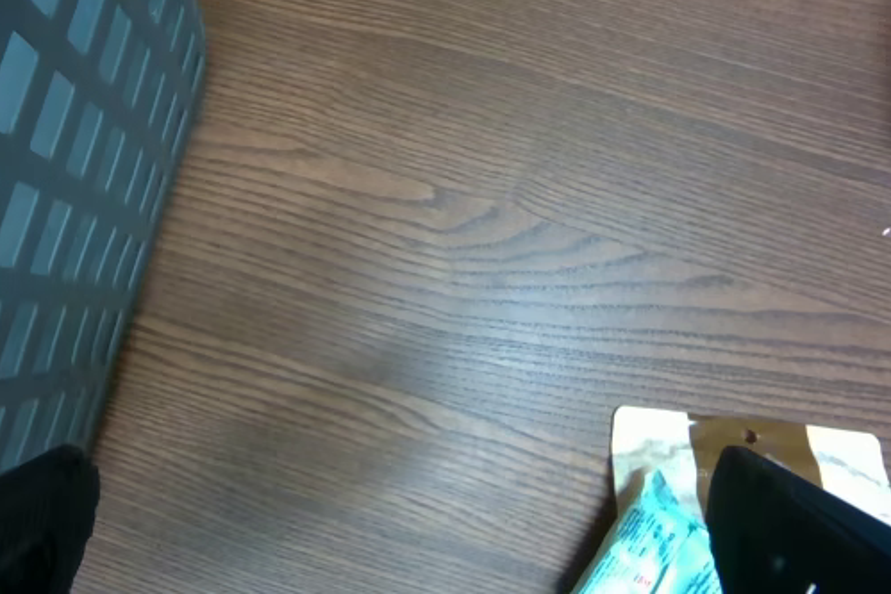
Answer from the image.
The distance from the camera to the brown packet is 0.336 m.
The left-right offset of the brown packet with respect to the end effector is 0.162 m right.
